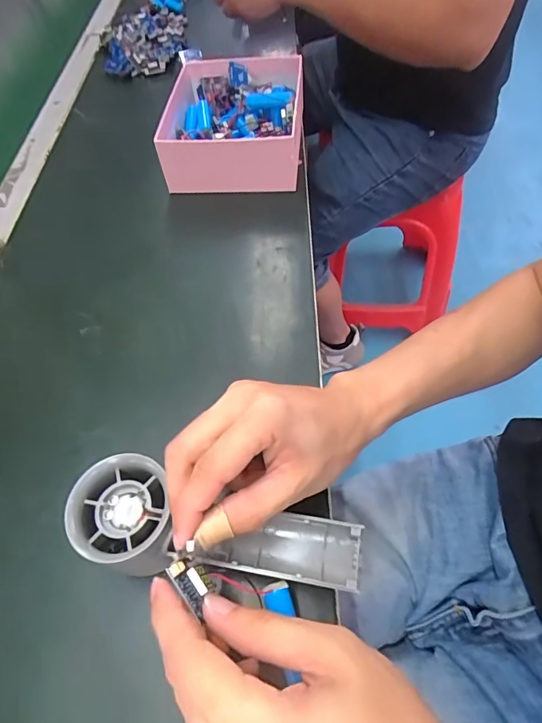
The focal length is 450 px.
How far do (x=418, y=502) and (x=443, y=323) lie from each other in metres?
0.168

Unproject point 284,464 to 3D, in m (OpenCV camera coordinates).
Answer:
(0.007, 0.056, 0.241)

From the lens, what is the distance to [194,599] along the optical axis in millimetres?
212

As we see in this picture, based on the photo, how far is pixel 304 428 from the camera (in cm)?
23.5

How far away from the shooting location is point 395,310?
110.0cm

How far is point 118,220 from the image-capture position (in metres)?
0.449

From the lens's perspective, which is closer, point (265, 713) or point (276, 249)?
point (265, 713)

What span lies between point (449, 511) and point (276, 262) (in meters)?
0.272

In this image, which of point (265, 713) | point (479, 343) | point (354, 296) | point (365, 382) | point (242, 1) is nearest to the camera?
point (265, 713)

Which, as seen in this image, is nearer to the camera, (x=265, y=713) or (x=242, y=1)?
(x=265, y=713)

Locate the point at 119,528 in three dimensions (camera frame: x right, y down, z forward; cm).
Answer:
(-8.3, 9.2, 24.7)

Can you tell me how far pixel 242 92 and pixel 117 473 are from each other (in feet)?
1.282

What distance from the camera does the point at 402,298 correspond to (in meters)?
1.355

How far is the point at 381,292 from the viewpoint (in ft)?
4.429

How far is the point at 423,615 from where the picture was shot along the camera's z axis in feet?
1.255

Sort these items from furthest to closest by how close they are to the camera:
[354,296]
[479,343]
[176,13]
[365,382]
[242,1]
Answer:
[354,296], [176,13], [242,1], [479,343], [365,382]

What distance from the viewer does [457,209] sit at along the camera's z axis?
0.937 metres

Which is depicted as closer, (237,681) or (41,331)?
(237,681)

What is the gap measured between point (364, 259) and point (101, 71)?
2.908 feet

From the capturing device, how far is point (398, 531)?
0.393m

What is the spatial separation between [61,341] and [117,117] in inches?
15.51

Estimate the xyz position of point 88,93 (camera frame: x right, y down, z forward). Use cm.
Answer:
(-24.0, -35.3, 59.1)

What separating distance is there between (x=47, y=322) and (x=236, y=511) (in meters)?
0.268
